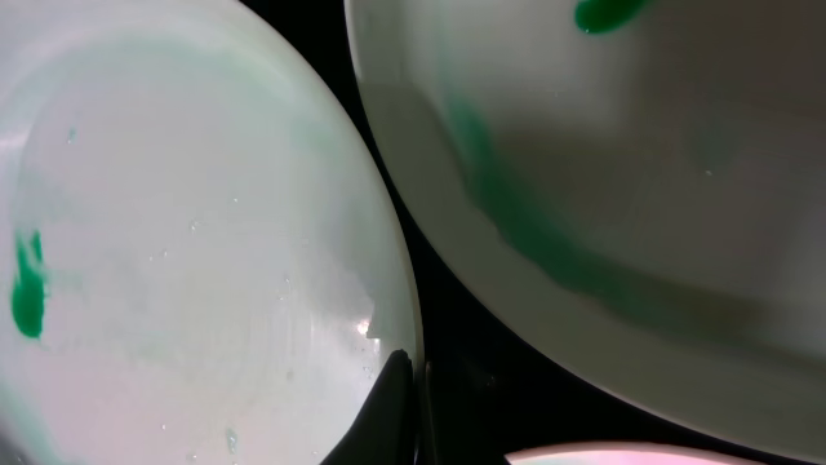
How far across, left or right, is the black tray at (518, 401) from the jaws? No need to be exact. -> 1 inch to the right to line up with the black tray at (518, 401).
